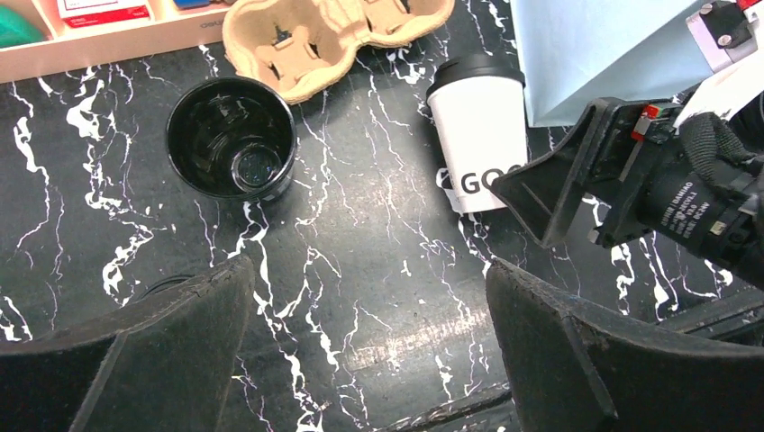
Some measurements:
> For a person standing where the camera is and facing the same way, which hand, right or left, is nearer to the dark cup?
left
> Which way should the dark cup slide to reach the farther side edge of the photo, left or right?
right
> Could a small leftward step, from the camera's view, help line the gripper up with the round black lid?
no
